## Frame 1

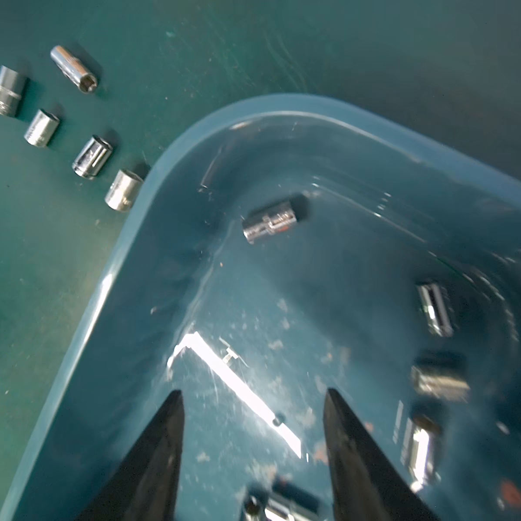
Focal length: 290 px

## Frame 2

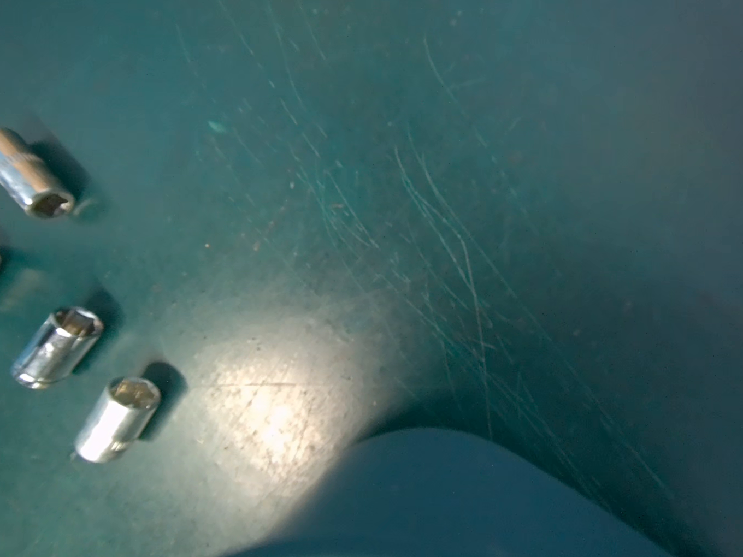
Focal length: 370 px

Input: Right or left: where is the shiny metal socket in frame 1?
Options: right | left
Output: left
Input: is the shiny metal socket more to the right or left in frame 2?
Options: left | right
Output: left
